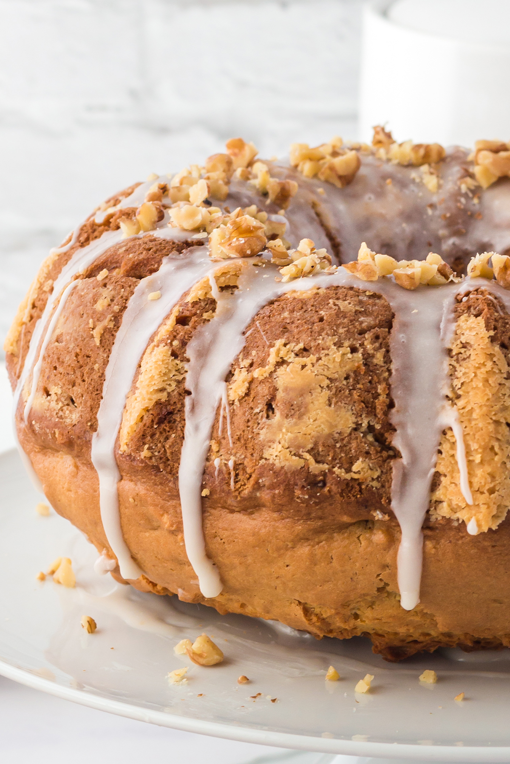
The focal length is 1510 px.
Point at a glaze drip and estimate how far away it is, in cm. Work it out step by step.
Position in the image: (125, 375)
Edges: (121, 573), (171, 231)
Size in pixels = √((171 - 121)² + (573 - 231)²) = 346 px
True size ≈ 7.5 cm
Distance from the camera = focal length × true size / size in pixels = 1510 × 7.5 / 346 = 32.7 cm
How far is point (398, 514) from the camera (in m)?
0.302
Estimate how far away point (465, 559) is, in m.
0.304
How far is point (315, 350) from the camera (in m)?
0.307
